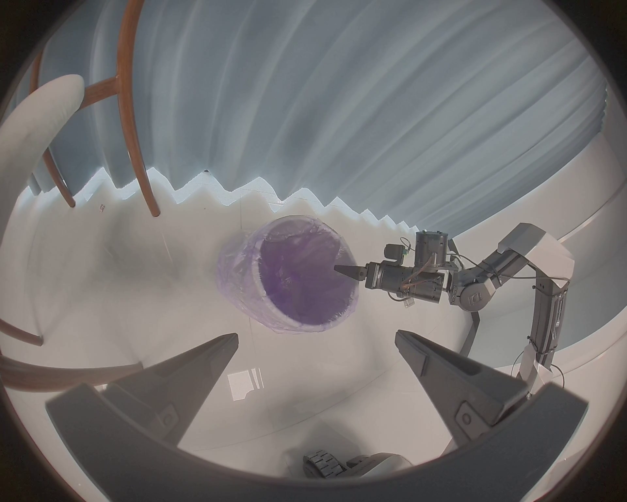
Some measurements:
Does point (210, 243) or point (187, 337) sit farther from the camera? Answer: point (210, 243)
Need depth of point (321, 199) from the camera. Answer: 761 millimeters
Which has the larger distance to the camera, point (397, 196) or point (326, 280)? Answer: point (397, 196)
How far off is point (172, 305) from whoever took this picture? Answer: 369 millimeters
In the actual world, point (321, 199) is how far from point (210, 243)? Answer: 500 millimeters
